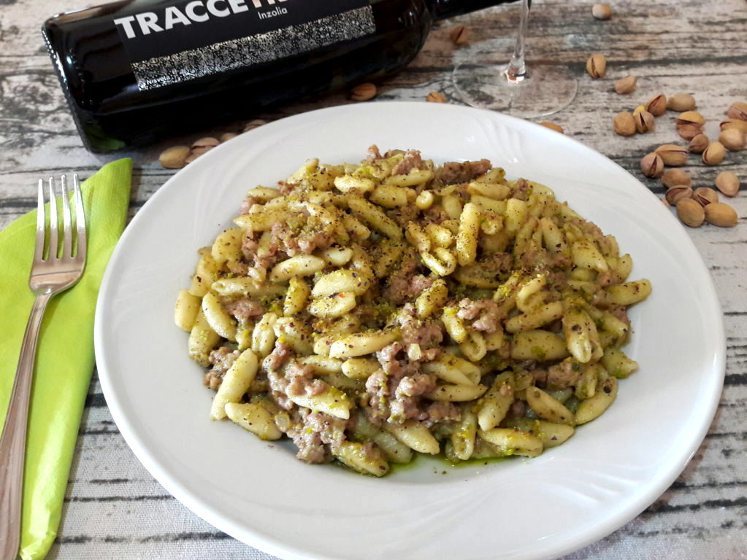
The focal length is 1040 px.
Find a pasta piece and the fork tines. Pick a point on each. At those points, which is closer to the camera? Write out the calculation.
Pasta piece: pixel (234, 383), depth ≈ 44.3 cm
Fork tines: pixel (55, 224), depth ≈ 52.5 cm
Compare the depths: 44.3 < 52.5
Closer: pasta piece
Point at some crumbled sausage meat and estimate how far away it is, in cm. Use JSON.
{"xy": [461, 171], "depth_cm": 51.6}
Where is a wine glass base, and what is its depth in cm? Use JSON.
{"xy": [515, 95], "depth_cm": 61.9}
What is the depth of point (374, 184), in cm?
48.8
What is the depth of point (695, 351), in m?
0.448
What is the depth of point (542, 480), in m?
0.419
